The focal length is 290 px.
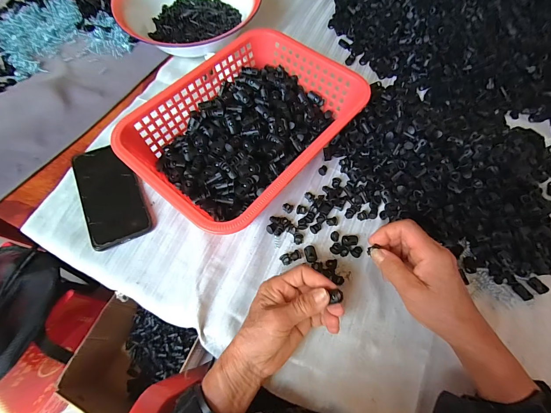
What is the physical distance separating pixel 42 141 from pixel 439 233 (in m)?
0.584

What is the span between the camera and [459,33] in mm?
463

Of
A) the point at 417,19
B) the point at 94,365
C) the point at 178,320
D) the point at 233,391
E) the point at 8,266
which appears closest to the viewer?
the point at 233,391

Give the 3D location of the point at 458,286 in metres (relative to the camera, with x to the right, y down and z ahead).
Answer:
(0.162, 0.071, 0.254)

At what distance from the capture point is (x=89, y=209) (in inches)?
15.08

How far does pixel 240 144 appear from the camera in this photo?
383mm

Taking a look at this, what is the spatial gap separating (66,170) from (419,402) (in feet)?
1.772

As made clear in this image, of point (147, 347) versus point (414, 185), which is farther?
point (147, 347)

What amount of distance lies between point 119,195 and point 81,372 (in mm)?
493

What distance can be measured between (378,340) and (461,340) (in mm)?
89

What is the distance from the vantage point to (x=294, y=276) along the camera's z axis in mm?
303

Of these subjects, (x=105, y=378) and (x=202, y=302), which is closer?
(x=202, y=302)

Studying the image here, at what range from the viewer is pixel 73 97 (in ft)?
1.577

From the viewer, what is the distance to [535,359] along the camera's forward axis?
1.039ft

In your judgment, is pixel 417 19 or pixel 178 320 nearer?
pixel 178 320

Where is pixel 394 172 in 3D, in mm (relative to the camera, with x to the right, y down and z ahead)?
(160, -46, 386)

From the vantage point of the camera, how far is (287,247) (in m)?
0.374

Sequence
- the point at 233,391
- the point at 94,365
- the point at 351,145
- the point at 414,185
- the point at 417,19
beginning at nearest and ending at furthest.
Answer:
the point at 233,391
the point at 414,185
the point at 351,145
the point at 417,19
the point at 94,365

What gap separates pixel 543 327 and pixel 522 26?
43.0cm

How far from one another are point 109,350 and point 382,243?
0.724 m

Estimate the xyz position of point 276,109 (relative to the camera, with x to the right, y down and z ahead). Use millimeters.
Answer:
(1, -141, 419)

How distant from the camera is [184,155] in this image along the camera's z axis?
0.385 metres

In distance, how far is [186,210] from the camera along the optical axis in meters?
0.308
